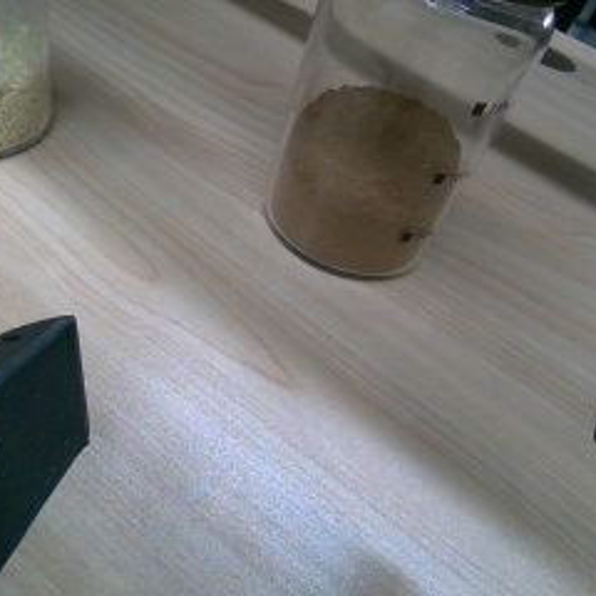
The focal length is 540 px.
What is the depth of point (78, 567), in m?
0.099
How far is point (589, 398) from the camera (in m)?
0.163
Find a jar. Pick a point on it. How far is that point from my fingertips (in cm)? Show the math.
Where the fingertips would meet: pixel (334, 339), depth ≈ 11.2 cm
Jar: pixel (415, 65), depth ≈ 12.6 cm
Forward = object depth - fingertip depth = 12.6 - 11.2 = 1.4 cm
Right of the fingertips ≈ 2.0 cm
Down from the fingertips ≈ -6.3 cm
Distance = √(forward² + right² + down²) = √(1.4² + 2.0² + (-6.3)²) = 6.8 cm
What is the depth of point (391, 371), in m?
0.151
